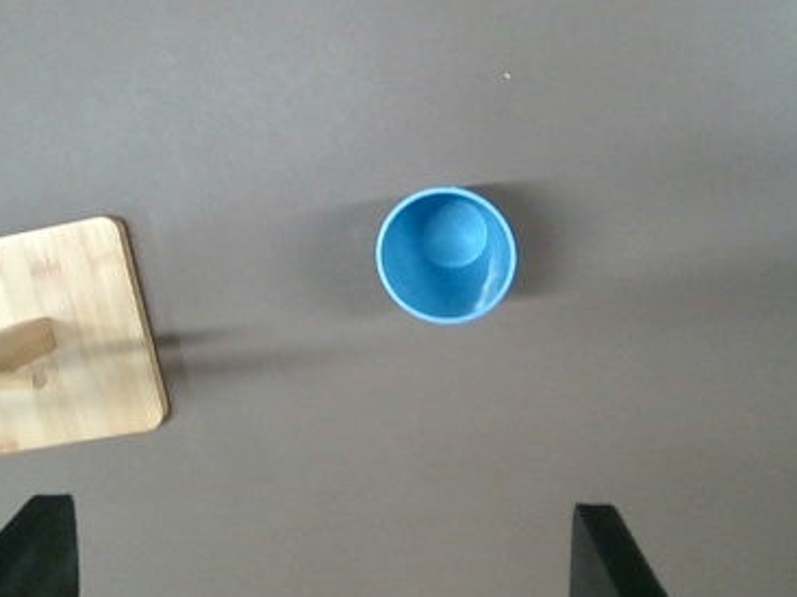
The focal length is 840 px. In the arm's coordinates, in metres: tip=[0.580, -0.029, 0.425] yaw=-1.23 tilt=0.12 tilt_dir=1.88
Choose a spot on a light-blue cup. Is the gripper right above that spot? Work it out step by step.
Light-blue cup: pixel (446, 246)
Going straight down, the gripper lands at: (436, 272)
Offset right in the image: about 0.007 m
Offset up in the image: about 0.016 m
Image right, in the arm's axes = (cos(yaw), sin(yaw)) = (cos(-1.23), sin(-1.23)) = (0.334, -0.942)
Image up, in the arm's axes = (-sin(yaw), cos(yaw)) = (0.942, 0.334)
Move = offset right * image right + offset up * image up = 0.007 * (0.334, -0.942) + 0.016 * (0.942, 0.334) = (0.017, -0.001) m
Target = tip + move = (0.580, -0.029) + (0.017, -0.001) = (0.597, -0.030) m
Length of the move = sqrt(0.017^2 + (-0.001)^2) = 0.017 m
Lined up (within 0.02 m)? 0.017 < 0.02, so yes
